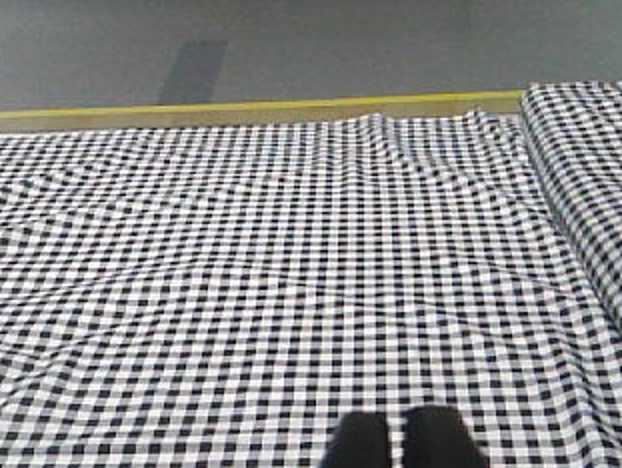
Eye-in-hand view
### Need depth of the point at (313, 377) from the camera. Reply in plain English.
About 901 mm.

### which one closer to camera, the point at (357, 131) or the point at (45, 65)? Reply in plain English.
the point at (357, 131)

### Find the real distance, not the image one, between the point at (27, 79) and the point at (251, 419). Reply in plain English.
Close to 2768 mm.

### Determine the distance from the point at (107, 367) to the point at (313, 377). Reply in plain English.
I'd say 195 mm.

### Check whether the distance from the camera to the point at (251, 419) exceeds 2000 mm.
No.

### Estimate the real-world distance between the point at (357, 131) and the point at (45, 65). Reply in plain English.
About 2325 mm.

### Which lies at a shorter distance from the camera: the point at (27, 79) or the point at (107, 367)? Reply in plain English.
The point at (107, 367) is closer.

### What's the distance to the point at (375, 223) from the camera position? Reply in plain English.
Around 1167 mm.

